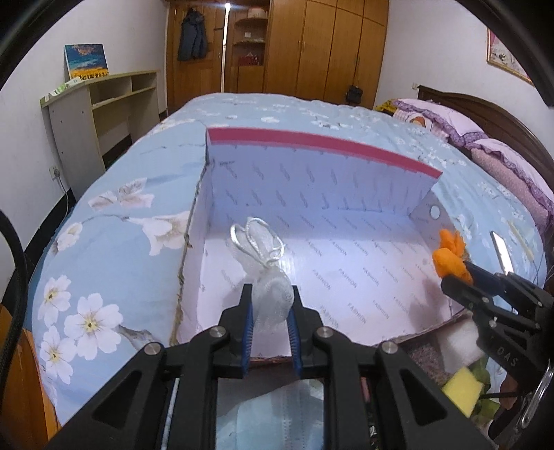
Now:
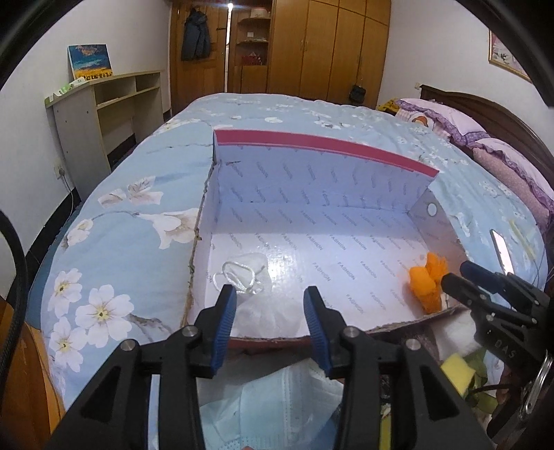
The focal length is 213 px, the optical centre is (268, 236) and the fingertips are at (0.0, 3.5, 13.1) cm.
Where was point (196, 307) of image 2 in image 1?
[187, 321]
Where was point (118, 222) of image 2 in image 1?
[108, 226]
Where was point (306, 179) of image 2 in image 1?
[305, 181]
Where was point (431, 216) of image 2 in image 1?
[435, 219]
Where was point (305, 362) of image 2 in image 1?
[305, 380]
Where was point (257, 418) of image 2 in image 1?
[255, 438]
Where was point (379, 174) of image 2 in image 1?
[381, 175]
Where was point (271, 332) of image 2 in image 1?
[269, 349]
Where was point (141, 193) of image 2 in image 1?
[131, 195]
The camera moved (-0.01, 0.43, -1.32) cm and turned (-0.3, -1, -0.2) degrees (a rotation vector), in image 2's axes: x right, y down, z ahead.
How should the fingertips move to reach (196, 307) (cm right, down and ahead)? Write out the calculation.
Same point in image 1: (187, 321)
Lens distortion: too large to triangulate
Estimated depth: about 12.9 cm
Right of the camera: about -4.7 cm
Down from the camera: about 4.7 cm
Offset = (right, down, depth) - fingertips = (-4.7, 4.7, 12.9) - (0.0, 3.5, 13.1) = (-4.7, 1.2, -0.2) cm
Would the fingertips close on that exact spot? maybe
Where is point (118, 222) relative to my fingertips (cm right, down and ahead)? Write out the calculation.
Same point in image 1: (108, 226)
Lens distortion: too large to triangulate
Estimated depth: about 20.8 cm
Right of the camera: about -17.8 cm
Down from the camera: about -1.7 cm
Offset = (right, down, depth) - fingertips = (-17.8, -1.7, 20.8) - (0.0, 3.5, 13.1) = (-17.8, -5.2, 7.7) cm
Would the fingertips close on that exact spot? no
